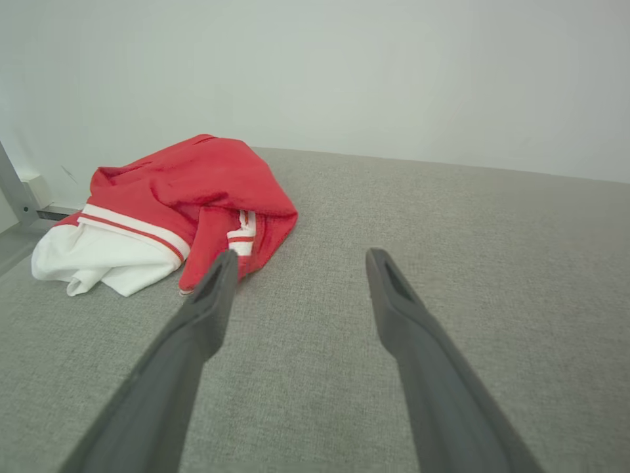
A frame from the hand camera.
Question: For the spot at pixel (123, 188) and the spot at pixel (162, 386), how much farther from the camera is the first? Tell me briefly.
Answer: Roughly 21.6 centimetres farther from the camera.

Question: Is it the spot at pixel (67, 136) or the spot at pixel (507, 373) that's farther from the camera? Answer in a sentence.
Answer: The spot at pixel (67, 136) is farther.

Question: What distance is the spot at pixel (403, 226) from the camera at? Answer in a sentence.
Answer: It's 30.7 centimetres away.

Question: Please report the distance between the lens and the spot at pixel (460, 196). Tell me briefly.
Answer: Close to 36.7 centimetres.

